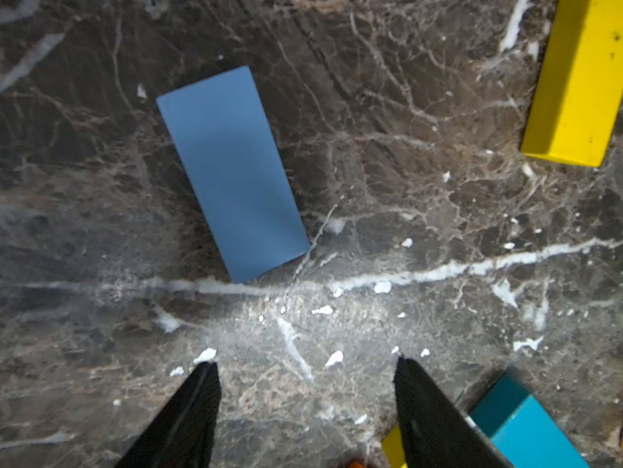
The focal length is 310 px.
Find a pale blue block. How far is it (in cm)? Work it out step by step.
Location: (215, 119)
Endpoints: (201, 81), (276, 266)
Apparent span = sqrt((276 - 201)**2 + (266 - 81)**2) = 200 px
Actual span ~ 6.0 cm
Depth = focal length * actual span / apparent span = 310 * 6.0 / 200 = 9.3 cm
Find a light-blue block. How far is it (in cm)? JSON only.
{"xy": [510, 416], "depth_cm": 14.8}
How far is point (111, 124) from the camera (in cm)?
10.1
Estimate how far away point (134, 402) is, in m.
0.119
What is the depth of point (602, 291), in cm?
16.7
